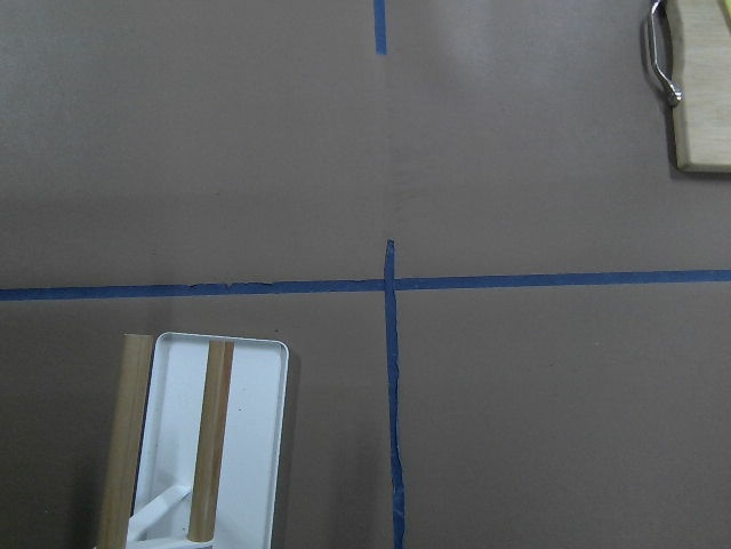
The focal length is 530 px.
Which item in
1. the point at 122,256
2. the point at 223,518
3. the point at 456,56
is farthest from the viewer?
the point at 456,56

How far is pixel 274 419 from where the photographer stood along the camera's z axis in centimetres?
42.7

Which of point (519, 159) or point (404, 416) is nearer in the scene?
point (404, 416)

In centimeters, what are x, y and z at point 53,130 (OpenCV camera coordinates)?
(-27.2, -12.7, 46.0)

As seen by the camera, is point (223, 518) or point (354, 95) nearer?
point (223, 518)

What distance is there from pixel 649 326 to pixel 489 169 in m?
0.187

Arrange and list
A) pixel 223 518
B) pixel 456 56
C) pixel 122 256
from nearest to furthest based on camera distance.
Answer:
pixel 223 518, pixel 122 256, pixel 456 56

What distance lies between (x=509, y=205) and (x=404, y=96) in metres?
0.133

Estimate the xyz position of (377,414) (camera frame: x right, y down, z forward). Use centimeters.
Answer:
(0.9, 11.1, 43.0)

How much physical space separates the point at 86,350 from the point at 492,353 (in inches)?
13.13

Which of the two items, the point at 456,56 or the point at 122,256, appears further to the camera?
the point at 456,56

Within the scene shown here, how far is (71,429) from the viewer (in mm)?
425

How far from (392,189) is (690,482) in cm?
34.0

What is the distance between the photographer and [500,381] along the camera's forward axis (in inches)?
17.14

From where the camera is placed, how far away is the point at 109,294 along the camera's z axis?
44.1 cm

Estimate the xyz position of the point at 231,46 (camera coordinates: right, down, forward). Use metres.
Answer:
(-0.120, -0.206, 0.473)

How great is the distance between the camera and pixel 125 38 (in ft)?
1.550

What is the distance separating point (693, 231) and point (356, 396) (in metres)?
0.320

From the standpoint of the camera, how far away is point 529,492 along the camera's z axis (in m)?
0.423

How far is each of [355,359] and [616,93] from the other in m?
0.328

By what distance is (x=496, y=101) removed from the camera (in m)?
0.469

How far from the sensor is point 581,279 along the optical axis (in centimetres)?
44.8

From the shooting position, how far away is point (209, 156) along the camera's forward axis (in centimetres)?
45.9
